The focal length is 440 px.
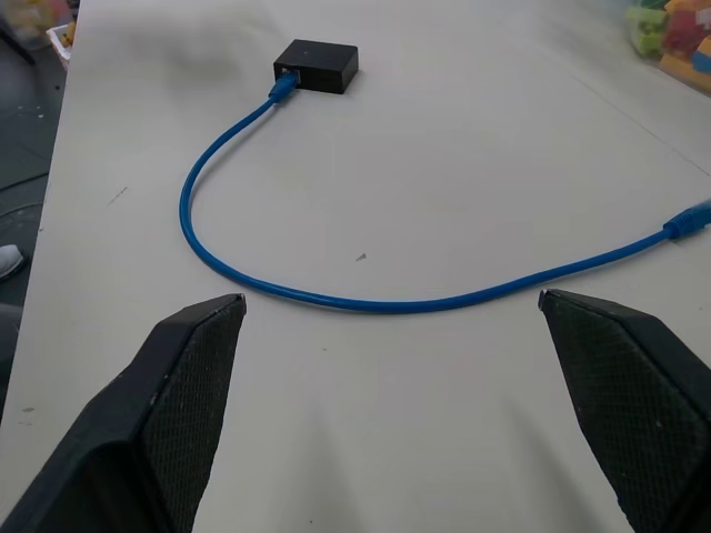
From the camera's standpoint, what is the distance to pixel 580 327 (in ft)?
0.282

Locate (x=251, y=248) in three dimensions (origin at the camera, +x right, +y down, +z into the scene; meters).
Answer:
(-0.053, -0.009, 0.237)

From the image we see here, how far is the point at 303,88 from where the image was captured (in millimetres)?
354

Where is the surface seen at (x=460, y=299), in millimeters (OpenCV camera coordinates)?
(51, 16, 204)

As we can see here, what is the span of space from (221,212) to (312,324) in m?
0.099

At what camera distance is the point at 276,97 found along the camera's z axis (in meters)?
0.324

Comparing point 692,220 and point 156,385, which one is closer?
point 156,385

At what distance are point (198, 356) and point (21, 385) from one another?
0.161m

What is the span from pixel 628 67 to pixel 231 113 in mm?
360

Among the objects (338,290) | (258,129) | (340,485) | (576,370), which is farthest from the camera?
(258,129)

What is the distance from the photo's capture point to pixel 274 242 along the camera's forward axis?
0.785 ft

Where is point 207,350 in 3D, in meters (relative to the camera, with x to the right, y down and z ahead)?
(-0.025, 0.015, 0.077)

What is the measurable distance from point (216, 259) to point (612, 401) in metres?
0.187

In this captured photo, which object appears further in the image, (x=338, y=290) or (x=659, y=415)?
(x=338, y=290)

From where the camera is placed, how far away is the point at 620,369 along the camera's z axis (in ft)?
0.240

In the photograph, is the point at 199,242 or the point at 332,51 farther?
the point at 332,51

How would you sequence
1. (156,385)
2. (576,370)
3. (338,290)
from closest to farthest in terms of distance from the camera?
(156,385) → (576,370) → (338,290)

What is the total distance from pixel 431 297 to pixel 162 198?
6.64 inches

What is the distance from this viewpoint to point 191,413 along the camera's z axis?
0.231 feet

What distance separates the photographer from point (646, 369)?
67 mm

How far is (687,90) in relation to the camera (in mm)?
383

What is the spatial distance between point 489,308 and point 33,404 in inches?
7.86

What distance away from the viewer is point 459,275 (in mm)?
220
